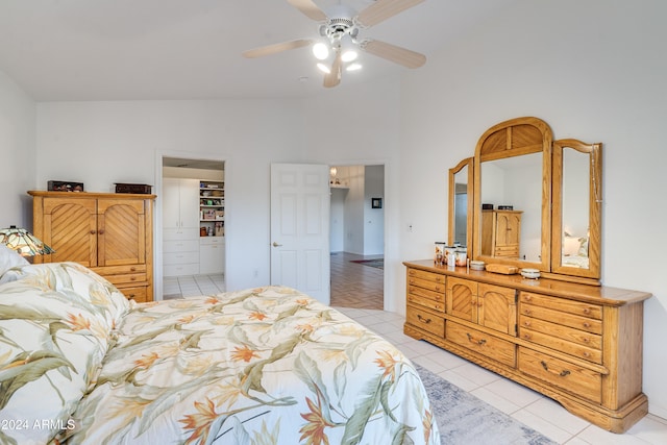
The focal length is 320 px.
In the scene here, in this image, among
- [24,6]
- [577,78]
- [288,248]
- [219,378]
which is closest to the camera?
[219,378]

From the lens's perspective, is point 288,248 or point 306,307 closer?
point 306,307

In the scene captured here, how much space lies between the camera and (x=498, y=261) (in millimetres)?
2922

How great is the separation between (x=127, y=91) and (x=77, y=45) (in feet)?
3.65

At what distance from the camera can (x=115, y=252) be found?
3.30 metres

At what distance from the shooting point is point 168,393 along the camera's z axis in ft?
3.43

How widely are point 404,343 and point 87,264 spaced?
324 cm

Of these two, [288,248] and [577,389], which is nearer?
[577,389]

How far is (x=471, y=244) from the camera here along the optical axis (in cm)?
319

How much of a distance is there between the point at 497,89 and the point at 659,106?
47.1 inches

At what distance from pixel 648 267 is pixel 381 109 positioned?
3151 mm

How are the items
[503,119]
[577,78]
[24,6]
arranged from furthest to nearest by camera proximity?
1. [503,119]
2. [577,78]
3. [24,6]

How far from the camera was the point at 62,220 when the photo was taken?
307 cm

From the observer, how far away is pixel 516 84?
9.21 feet

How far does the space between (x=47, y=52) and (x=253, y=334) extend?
2760mm

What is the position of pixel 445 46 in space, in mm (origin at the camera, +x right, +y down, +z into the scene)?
(1215, -1910, 3484)

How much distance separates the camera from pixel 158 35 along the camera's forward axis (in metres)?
2.49

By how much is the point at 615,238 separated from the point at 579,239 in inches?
8.1

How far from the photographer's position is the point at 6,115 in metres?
2.78

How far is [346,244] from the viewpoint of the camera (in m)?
10.6

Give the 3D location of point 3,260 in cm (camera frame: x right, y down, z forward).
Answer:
(-171, 19, 166)

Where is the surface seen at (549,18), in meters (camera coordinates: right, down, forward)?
(1.72, -1.62, 2.55)
